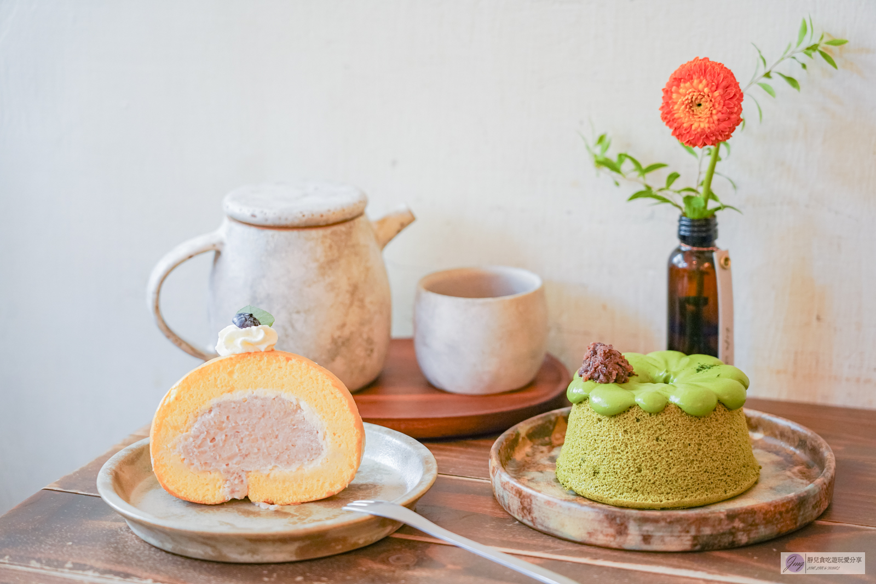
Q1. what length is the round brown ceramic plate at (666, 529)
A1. 0.164 m

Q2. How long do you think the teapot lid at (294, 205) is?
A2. 0.085 m

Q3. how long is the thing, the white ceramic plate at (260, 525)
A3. 0.151 m

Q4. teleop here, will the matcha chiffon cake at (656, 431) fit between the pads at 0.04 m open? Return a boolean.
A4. false

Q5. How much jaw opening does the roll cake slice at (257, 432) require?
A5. 0.107 m

